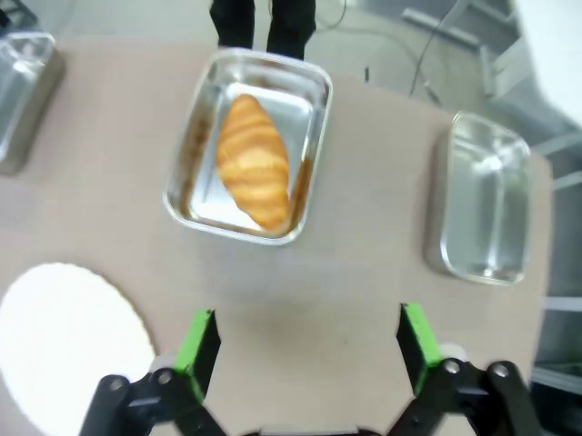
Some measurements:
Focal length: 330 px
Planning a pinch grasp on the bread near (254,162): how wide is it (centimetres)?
Probably around 6.9 centimetres.
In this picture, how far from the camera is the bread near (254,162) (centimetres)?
About 29.3 centimetres.
